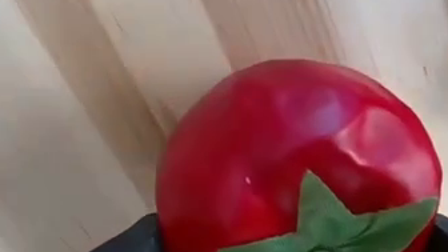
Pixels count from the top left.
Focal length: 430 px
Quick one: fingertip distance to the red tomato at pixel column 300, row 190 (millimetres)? 31 mm
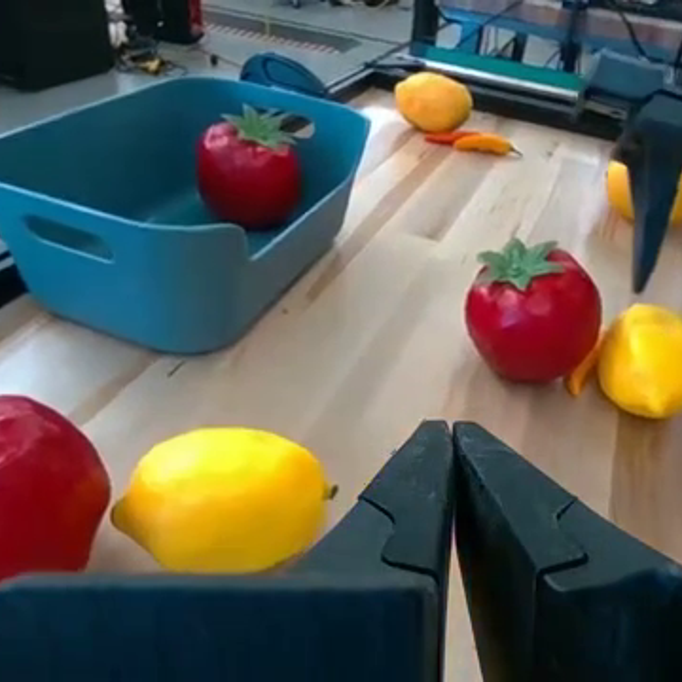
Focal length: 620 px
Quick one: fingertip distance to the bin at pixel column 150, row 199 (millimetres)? 363 mm
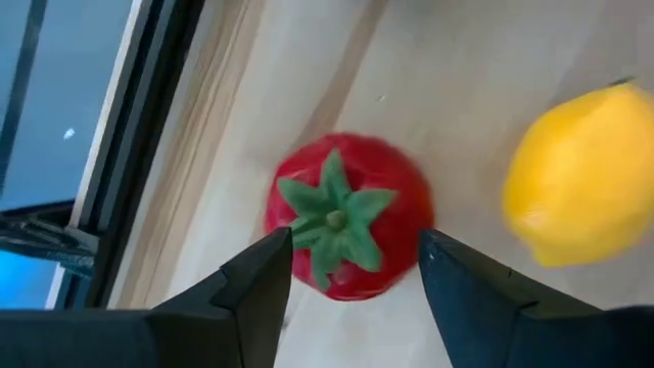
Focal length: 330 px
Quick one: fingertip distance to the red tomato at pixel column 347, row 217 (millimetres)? 10 mm
